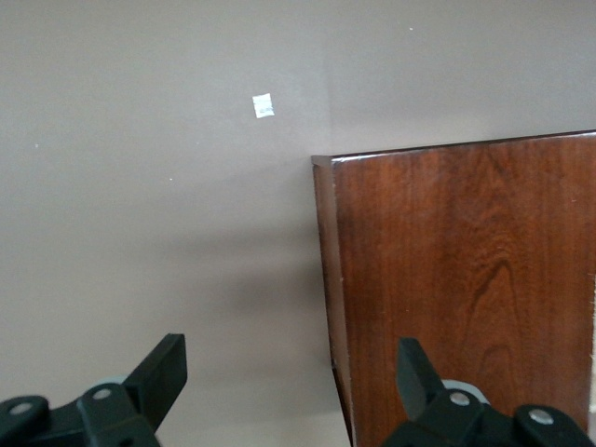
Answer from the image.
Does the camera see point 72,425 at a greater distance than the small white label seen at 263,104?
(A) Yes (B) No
B

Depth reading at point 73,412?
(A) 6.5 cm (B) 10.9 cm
B

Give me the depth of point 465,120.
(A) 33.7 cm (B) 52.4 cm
B

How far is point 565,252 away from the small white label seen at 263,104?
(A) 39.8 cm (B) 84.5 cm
A

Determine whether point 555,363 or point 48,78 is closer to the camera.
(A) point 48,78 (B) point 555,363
B

